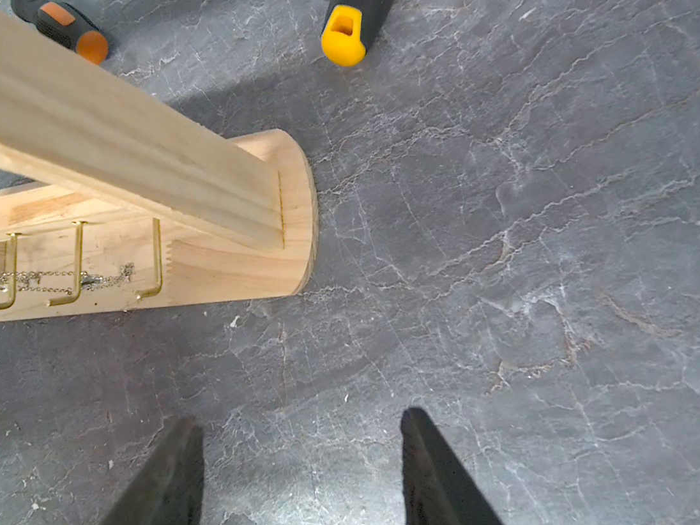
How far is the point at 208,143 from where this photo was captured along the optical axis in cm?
17.3

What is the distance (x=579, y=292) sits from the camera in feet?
0.706

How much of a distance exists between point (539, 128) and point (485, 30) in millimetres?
59

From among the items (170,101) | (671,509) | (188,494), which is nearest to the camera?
(188,494)

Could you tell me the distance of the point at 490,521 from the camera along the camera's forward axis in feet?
0.253

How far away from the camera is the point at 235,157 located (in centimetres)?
19.5

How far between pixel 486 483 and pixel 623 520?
0.173 ft

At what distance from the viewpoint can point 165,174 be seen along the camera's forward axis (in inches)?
5.68

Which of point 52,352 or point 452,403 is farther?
point 52,352

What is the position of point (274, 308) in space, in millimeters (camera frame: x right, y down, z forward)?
(-44, 24, 247)

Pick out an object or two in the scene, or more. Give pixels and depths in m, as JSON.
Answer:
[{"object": "orange-handled screwdriver", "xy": [57, 20], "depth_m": 0.260}, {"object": "grey tabletop", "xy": [626, 234], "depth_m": 0.213}]

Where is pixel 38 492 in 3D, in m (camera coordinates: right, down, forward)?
(-0.203, 0.138, 0.274)

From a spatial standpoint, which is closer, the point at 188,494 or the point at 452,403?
the point at 188,494

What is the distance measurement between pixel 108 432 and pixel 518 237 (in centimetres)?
26.1

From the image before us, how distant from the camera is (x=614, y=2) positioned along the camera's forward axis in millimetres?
218

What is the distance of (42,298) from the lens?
10.76 inches

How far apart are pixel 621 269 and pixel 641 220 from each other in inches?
0.90

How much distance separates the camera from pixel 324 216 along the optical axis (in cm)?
24.3
